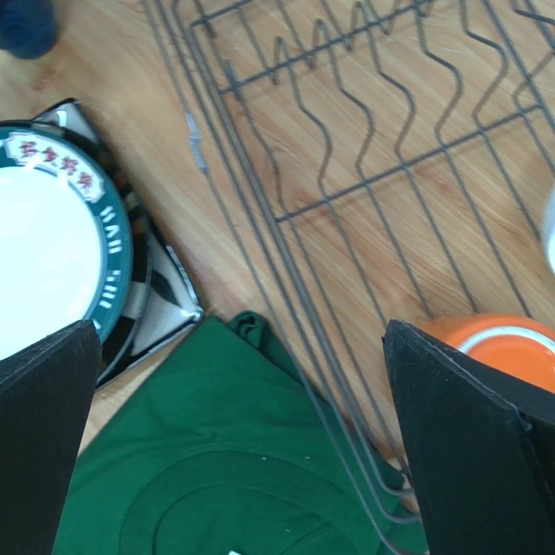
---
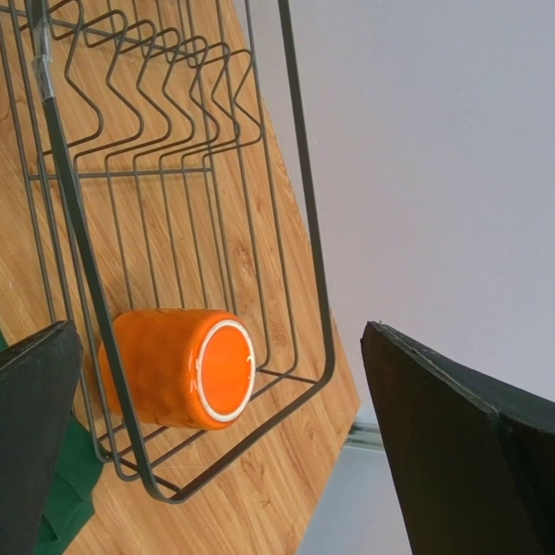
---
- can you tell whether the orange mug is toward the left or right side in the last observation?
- left
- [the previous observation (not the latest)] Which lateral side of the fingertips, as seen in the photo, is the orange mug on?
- right
